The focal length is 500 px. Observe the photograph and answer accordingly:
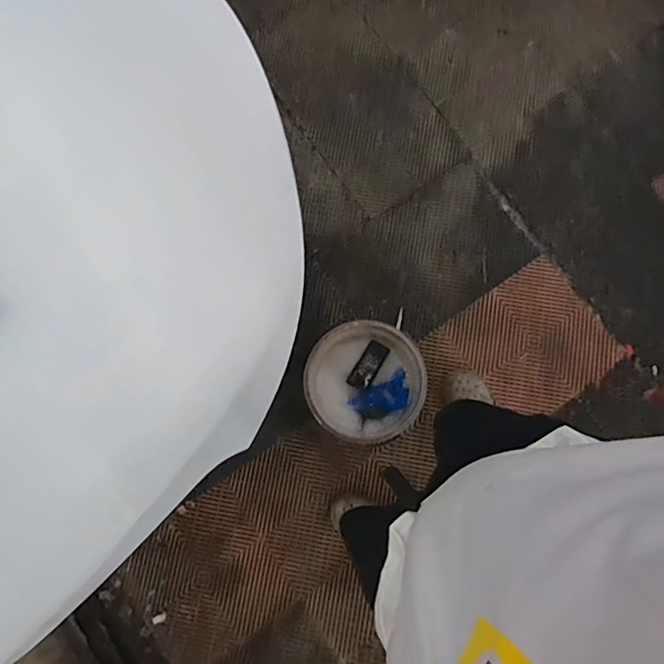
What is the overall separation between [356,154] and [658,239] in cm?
98.1

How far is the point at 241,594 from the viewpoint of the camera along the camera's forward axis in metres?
1.394

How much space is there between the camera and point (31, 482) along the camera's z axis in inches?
28.01

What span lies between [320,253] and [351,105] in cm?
53.6

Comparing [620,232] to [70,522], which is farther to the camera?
[620,232]

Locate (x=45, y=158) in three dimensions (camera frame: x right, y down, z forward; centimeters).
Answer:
(-46.4, -28.1, 81.4)

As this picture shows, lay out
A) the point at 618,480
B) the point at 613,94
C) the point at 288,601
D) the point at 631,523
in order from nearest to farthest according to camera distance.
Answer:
the point at 631,523
the point at 618,480
the point at 288,601
the point at 613,94

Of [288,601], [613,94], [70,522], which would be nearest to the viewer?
[70,522]

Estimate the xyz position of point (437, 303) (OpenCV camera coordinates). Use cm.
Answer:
(33.6, -9.1, 159.4)

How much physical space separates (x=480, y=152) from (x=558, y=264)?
1.439 feet

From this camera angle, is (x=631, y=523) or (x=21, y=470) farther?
(x=21, y=470)

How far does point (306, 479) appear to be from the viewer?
1.463 meters

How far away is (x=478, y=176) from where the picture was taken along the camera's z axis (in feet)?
5.336

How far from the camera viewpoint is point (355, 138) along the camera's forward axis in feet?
5.495

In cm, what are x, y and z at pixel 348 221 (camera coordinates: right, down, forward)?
(5.2, -35.2, 159.9)

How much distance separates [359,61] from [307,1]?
0.850 ft

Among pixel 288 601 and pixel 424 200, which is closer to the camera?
pixel 288 601

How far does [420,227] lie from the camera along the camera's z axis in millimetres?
1608

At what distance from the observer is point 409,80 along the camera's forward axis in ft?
5.602

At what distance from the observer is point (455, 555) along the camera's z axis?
406 millimetres

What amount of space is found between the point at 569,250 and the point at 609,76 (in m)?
0.636

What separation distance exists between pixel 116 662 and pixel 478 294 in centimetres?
153.1

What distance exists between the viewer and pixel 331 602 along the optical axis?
54.70 inches
